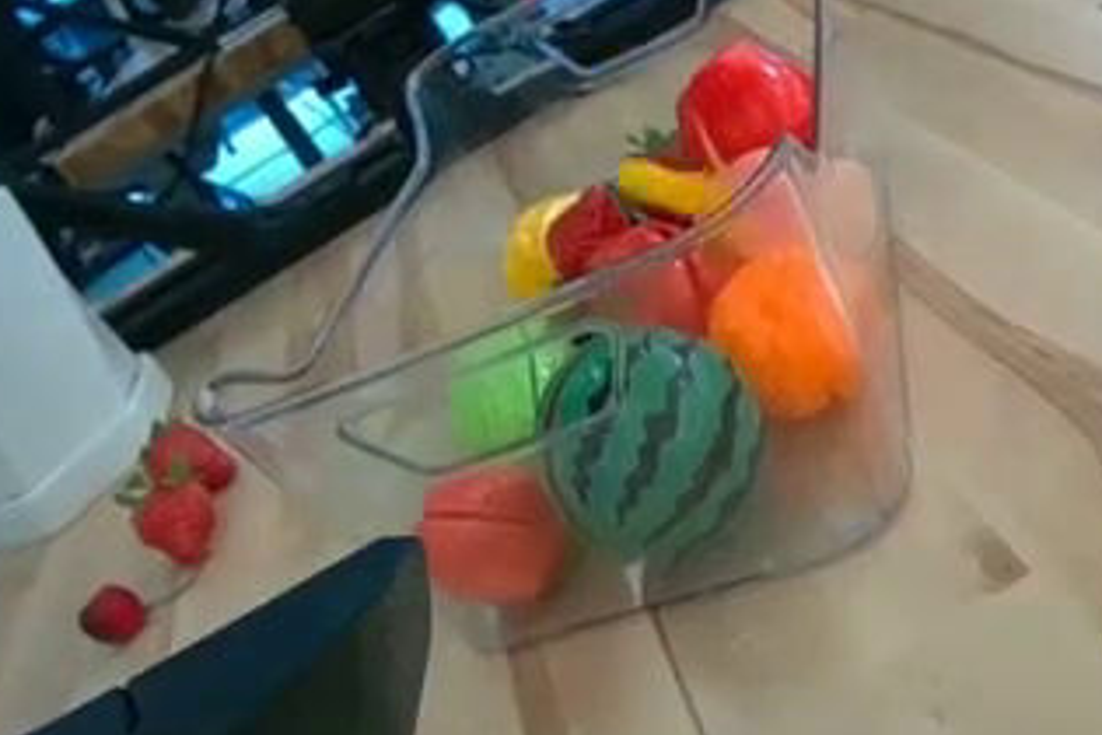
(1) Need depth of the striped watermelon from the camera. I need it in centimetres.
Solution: About 29 centimeters
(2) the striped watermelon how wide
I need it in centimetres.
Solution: About 5 centimeters
